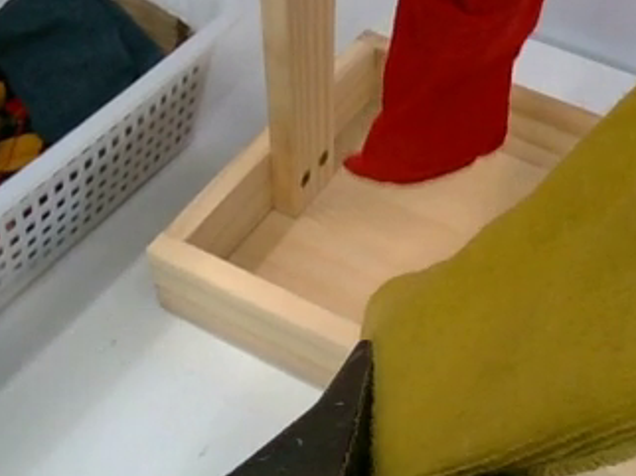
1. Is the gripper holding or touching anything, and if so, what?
The dark gripper at the bottom edge appears to be holding a mustard-yellow cloth.
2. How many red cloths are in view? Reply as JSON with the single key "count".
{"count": 1}
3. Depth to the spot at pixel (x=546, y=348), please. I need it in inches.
3.3 inches.
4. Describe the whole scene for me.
A light wooden frame with raised edges and an upright post sits on a white surface, with fabric hanging above it. More fabric fills a large part of the right side, close to the camera. On the left is a white plastic container with holes in its side and some cloth-like items inside.
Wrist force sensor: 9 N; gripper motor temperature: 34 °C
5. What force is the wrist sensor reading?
The wrist force sensor reads 9 N.
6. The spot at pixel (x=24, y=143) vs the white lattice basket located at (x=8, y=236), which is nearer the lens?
The white lattice basket located at (x=8, y=236).
